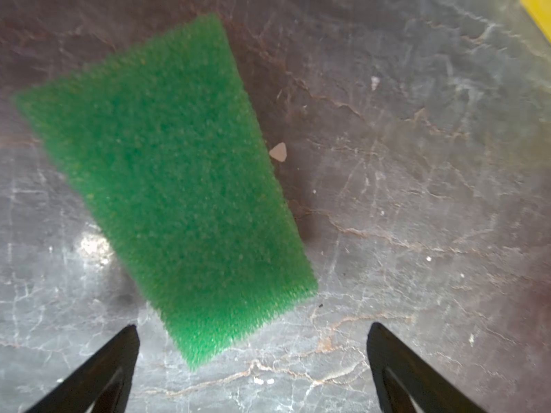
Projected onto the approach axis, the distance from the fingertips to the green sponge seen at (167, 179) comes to 1.6cm.
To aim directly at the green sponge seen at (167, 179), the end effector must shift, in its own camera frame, up.
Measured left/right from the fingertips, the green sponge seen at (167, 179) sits 3.1cm left.
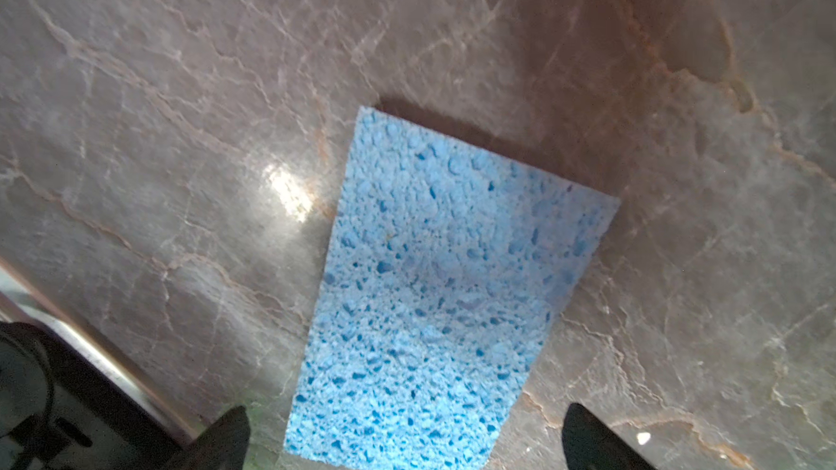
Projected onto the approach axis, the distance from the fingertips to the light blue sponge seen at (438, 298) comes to 1.9cm.
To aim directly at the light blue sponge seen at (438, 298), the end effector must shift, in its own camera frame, up.
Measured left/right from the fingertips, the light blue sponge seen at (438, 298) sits 1.0cm right.
